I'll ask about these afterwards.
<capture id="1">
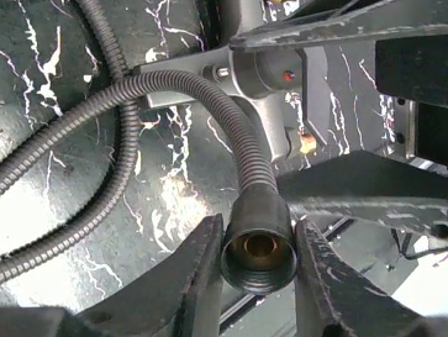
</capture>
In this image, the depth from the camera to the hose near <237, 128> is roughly 21.5 cm.
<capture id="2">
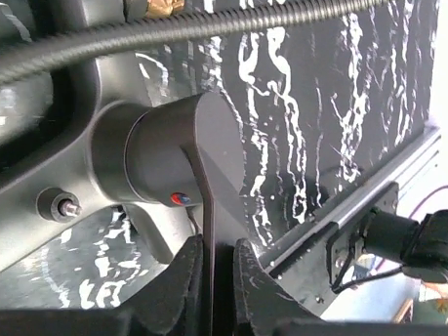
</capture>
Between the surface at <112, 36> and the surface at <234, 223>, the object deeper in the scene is the surface at <112, 36>.
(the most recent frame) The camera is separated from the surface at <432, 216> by 46.7 cm.
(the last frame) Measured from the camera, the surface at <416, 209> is 66.5 cm away.
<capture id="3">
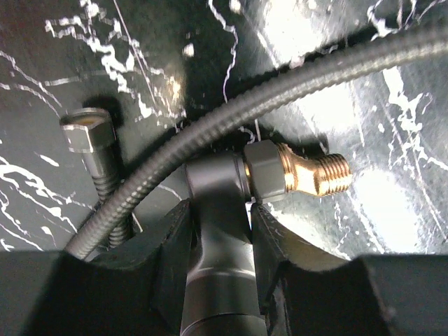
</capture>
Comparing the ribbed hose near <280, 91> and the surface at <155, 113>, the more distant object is the surface at <155, 113>.
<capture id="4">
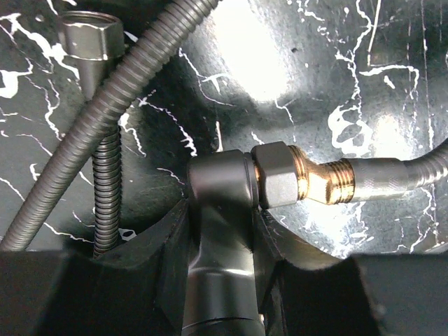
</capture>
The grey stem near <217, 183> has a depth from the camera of 11.6 cm.
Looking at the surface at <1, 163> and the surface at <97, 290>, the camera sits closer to the surface at <97, 290>.
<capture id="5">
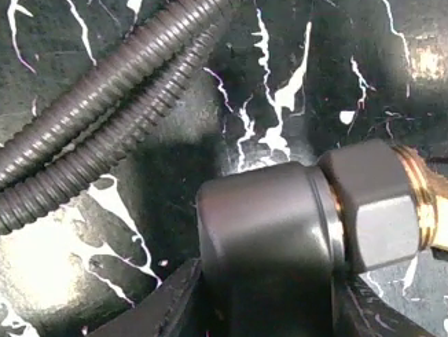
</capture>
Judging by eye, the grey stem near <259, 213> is 10.7 cm from the camera.
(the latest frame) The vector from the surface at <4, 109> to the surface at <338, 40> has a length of 12.4 cm.
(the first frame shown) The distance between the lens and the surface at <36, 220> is 33.0 cm.
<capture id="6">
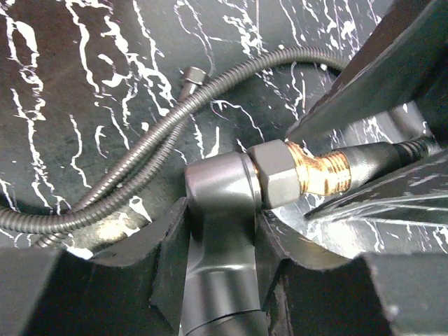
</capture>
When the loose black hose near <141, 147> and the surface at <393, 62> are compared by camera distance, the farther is the loose black hose near <141, 147>.
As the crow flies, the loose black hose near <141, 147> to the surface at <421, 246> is 30.3 cm.
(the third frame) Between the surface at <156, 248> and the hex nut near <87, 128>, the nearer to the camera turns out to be the surface at <156, 248>.
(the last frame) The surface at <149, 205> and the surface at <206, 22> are 17.9 cm apart.
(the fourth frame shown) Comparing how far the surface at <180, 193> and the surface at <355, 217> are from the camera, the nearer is the surface at <180, 193>.
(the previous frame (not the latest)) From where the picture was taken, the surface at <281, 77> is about 20.7 cm away.
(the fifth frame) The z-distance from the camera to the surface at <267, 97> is 20.7 cm.
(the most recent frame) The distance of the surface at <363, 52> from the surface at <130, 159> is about 17.4 cm.
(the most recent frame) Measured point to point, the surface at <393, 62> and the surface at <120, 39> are 21.7 cm apart.
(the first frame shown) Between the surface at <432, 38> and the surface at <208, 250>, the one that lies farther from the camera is the surface at <432, 38>.
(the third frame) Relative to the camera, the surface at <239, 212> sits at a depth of 12.9 cm.
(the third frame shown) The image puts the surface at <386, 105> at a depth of 13.3 cm.
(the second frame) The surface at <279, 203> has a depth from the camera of 38.4 cm.
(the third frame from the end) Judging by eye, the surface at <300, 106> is 15.5 cm from the camera.
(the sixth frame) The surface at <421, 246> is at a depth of 28.8 cm.
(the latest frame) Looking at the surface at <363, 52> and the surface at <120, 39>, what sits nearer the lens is the surface at <363, 52>.
